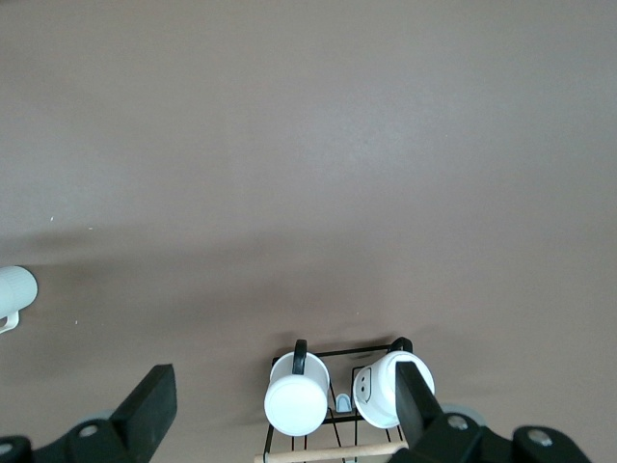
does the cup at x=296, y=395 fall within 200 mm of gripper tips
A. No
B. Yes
A. No

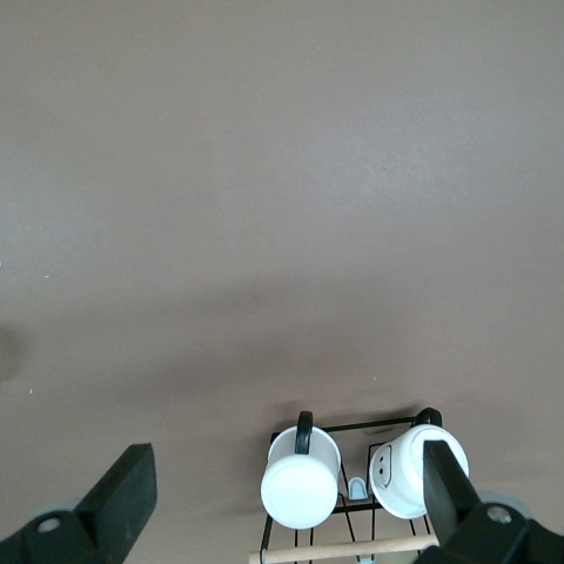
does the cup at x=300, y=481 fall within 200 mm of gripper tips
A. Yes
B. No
B. No

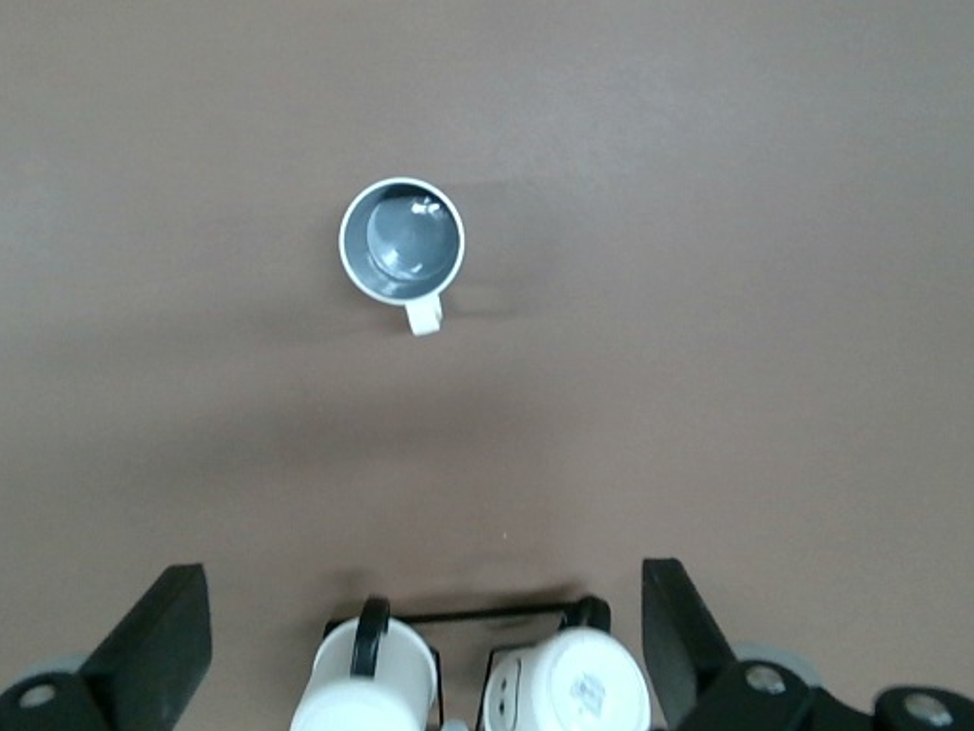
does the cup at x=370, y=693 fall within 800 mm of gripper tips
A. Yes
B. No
A. Yes

